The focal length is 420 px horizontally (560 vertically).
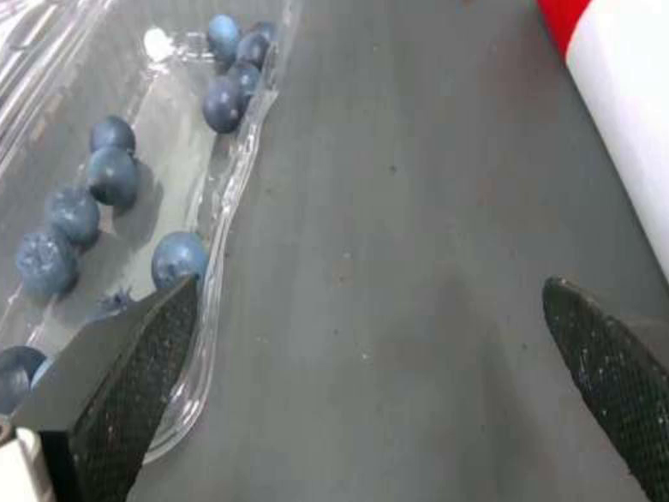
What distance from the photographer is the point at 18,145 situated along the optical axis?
210 millimetres

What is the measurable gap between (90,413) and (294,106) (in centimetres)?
16.9

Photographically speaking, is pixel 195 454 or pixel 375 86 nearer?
pixel 195 454

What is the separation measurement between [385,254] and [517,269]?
0.052 m

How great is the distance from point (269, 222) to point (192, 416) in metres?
0.069

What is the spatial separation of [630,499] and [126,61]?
283 millimetres

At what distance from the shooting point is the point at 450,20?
26.2 cm

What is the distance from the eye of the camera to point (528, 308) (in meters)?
0.153

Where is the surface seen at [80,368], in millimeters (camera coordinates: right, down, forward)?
(-50, 17, 80)

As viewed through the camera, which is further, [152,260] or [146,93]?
[146,93]

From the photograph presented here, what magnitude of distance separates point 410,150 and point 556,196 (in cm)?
6.6

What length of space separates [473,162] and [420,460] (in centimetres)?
11.2

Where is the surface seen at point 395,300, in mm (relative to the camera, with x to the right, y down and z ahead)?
(23, 14, 157)

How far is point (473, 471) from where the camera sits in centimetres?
12.5

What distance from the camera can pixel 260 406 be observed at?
0.452 ft

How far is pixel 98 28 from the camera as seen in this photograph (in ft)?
0.874

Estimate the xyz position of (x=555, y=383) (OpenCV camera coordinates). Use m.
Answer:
(0.075, 0.034, 0.138)

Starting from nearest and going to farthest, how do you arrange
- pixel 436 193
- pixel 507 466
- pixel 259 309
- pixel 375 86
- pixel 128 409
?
1. pixel 128 409
2. pixel 507 466
3. pixel 259 309
4. pixel 436 193
5. pixel 375 86

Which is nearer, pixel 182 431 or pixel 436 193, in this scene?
pixel 182 431

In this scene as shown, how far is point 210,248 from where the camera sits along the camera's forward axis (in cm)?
17.3

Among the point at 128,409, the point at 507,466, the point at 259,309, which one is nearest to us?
the point at 128,409

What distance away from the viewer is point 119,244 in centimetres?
17.5

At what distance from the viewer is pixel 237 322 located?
155 mm
